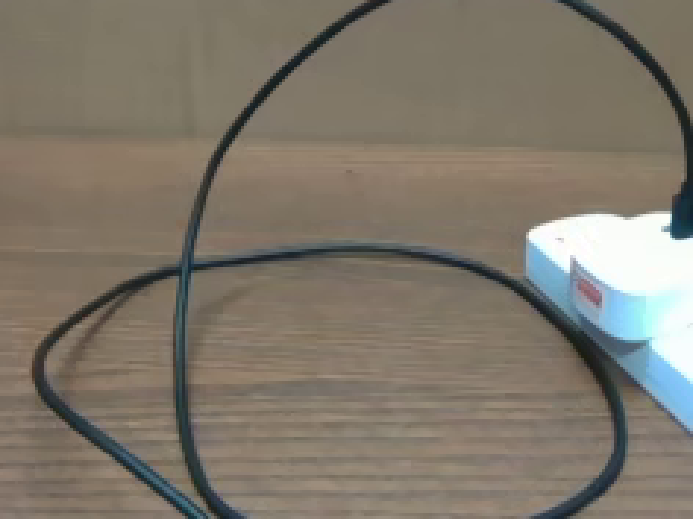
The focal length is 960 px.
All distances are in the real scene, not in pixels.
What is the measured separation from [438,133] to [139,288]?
24.0 cm

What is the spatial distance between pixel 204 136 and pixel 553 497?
0.38 metres

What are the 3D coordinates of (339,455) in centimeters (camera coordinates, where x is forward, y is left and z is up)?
(37.4, 0.2, -7.5)

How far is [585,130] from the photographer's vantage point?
61.3 centimetres

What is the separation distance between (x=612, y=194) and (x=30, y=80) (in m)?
0.39

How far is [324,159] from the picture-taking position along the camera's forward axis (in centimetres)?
61.2

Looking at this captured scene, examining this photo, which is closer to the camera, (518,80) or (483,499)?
(483,499)

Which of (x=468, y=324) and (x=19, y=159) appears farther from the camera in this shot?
(x=19, y=159)

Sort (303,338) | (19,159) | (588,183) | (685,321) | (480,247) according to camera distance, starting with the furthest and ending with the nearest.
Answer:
(19,159), (588,183), (480,247), (303,338), (685,321)

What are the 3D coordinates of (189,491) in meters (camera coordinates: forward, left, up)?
(0.360, 0.057, -0.084)

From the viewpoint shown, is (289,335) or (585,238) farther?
(289,335)

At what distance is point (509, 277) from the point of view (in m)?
0.48

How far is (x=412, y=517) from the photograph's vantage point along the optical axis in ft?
1.13

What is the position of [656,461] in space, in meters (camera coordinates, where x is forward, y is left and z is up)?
(0.364, -0.119, -0.077)

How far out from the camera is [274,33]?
607 millimetres

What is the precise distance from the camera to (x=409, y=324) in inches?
17.60

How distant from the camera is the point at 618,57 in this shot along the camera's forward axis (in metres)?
0.59

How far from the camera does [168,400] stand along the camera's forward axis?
406 mm

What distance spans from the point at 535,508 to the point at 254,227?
0.812 ft

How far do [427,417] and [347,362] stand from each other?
50 millimetres

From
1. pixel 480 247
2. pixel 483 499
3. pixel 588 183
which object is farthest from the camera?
pixel 588 183

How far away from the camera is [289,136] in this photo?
64.0 centimetres

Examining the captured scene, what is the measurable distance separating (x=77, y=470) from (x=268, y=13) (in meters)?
0.33
